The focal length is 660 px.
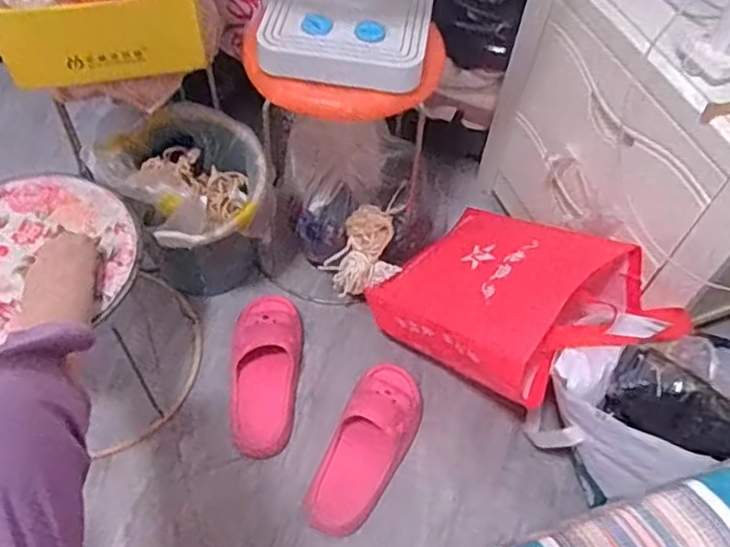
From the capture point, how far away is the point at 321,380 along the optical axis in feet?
3.603

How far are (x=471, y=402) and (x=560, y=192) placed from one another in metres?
0.383

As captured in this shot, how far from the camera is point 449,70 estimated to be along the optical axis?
1.282 metres

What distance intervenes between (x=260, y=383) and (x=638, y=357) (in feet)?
1.795

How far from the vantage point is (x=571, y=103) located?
3.456 feet

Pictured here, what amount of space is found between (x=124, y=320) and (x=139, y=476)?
0.256 metres

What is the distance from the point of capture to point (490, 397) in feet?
3.645

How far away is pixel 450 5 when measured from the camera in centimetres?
123.5

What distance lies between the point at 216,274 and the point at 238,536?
0.436m

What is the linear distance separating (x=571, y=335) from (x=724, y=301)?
47.3 cm

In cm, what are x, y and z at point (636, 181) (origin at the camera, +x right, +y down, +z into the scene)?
(38.6, -13.1, 95.0)

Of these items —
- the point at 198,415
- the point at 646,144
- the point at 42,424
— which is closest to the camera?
the point at 42,424

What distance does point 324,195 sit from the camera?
1140mm

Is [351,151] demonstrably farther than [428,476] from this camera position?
Yes

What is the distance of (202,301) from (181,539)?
39.4cm

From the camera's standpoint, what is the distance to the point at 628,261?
0.993 m

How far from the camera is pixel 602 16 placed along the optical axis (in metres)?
0.943

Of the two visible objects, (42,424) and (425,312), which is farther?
(425,312)

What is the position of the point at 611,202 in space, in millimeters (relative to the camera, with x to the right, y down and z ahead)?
(370, -107, 1007)

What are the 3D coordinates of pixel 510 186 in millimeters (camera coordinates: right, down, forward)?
(280, -169, 1288)

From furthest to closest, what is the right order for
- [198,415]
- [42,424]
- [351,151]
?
[351,151], [198,415], [42,424]

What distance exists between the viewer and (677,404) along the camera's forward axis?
2.638ft

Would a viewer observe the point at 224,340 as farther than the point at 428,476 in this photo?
Yes
